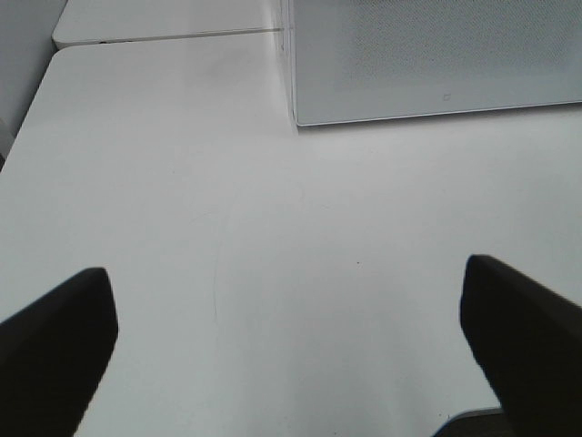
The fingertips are 25.8 cm off the tabletop.
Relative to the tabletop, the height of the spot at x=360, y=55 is 10.6 cm.
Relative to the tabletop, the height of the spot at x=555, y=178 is 0.0 cm.
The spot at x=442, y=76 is 7.0 cm above the tabletop.
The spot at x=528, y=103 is 1.9 cm above the tabletop.
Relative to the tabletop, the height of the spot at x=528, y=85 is 4.6 cm.
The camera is 37.1 cm above the tabletop.
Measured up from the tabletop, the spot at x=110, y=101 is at 0.0 cm.
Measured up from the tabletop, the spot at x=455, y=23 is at 13.1 cm.
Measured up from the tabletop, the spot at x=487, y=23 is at 12.8 cm.
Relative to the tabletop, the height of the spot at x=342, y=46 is 12.0 cm.
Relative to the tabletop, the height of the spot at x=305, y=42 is 12.9 cm.
